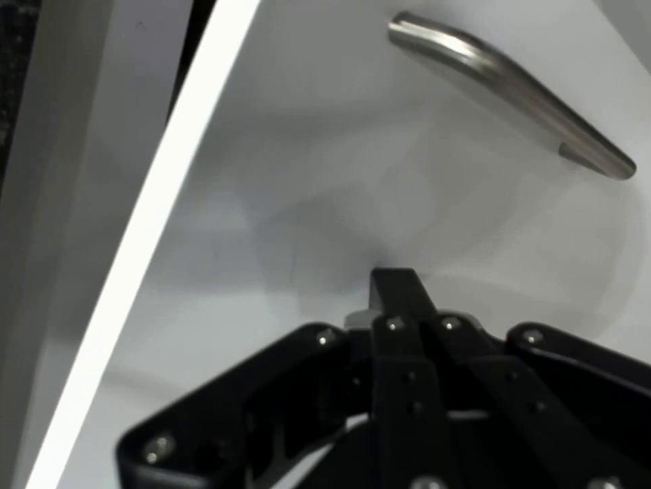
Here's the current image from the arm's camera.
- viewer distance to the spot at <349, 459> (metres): 0.086
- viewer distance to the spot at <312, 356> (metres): 0.112
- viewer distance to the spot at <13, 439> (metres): 0.228
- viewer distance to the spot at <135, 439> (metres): 0.085
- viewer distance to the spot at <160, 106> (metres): 0.268
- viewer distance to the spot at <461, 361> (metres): 0.110
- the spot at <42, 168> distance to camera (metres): 0.213
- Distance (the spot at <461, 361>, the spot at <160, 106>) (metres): 0.223
